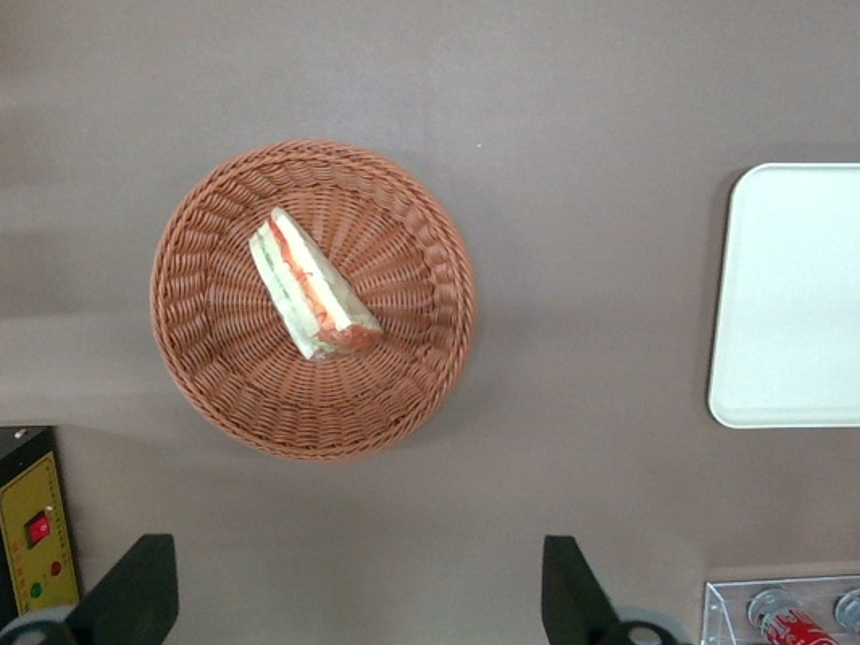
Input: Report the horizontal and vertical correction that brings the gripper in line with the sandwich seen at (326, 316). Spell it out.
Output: left: two inches and up: one inch
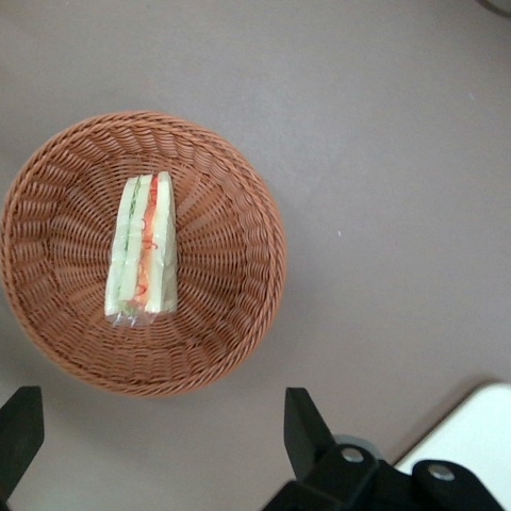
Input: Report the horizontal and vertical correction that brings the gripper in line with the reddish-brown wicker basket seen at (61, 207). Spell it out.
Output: left: five inches and up: two inches
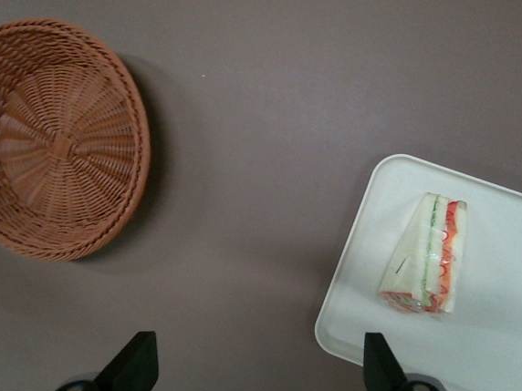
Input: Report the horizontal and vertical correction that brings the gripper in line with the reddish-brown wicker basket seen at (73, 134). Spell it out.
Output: left: eleven inches and up: five inches
